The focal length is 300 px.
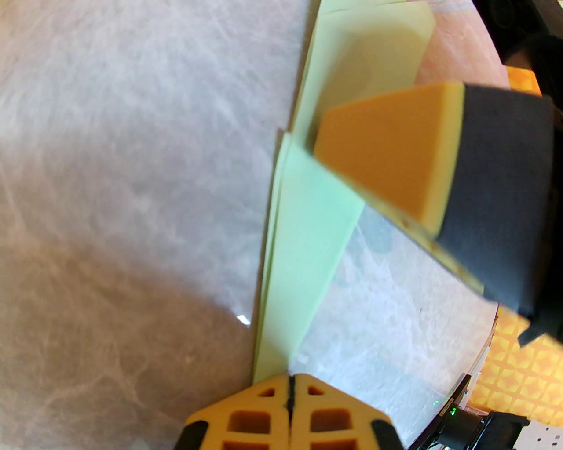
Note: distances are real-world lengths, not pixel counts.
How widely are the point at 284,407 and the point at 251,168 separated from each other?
0.06 metres

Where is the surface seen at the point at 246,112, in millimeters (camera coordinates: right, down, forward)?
(-8, -29, 66)

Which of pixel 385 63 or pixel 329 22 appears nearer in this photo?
pixel 329 22

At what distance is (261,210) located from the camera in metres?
0.07

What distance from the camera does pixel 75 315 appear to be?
0.05 metres

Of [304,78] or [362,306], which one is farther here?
[362,306]

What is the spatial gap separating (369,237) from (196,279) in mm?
65

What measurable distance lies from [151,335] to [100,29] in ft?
0.23

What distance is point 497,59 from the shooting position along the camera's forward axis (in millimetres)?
247

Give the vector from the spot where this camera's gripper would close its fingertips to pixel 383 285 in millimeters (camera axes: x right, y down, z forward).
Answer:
(48, -25, 25)

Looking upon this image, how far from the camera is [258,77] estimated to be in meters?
0.07

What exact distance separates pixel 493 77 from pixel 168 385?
38.5 centimetres

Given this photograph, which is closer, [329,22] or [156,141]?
[156,141]

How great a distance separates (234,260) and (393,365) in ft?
0.40

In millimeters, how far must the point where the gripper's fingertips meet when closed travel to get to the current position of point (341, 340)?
33

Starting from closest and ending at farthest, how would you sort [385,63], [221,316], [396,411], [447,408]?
[221,316] → [385,63] → [396,411] → [447,408]

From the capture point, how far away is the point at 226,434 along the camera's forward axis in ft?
0.18

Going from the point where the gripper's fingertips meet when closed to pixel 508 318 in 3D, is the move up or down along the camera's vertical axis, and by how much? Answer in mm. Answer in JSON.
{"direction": "down", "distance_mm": 134}

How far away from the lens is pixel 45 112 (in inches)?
1.50

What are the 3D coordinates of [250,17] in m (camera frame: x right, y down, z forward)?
(-0.007, -0.056, 0.060)

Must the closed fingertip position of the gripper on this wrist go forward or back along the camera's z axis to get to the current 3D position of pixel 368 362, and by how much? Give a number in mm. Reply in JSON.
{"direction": "forward", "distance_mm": 33}

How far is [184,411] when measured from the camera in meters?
0.07

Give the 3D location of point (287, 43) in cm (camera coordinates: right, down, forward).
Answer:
(0.2, -5.3, 6.8)

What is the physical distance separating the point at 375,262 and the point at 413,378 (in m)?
0.12

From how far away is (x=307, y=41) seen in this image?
7.2 centimetres

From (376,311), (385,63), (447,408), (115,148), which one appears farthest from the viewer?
(447,408)

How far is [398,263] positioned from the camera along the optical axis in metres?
0.12
